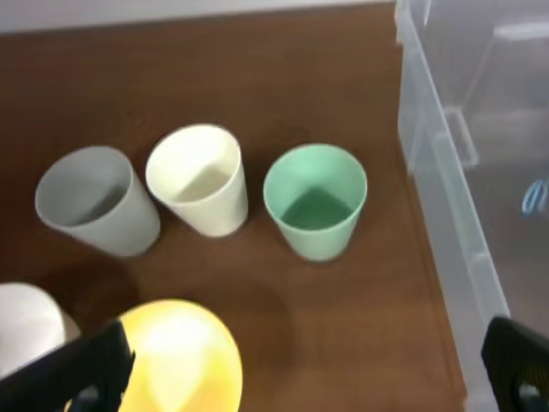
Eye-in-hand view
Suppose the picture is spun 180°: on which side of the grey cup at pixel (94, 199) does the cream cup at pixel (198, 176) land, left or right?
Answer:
left
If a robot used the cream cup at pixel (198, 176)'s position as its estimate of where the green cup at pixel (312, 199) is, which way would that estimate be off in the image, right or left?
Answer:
left
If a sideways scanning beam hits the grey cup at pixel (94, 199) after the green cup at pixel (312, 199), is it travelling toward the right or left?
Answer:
left
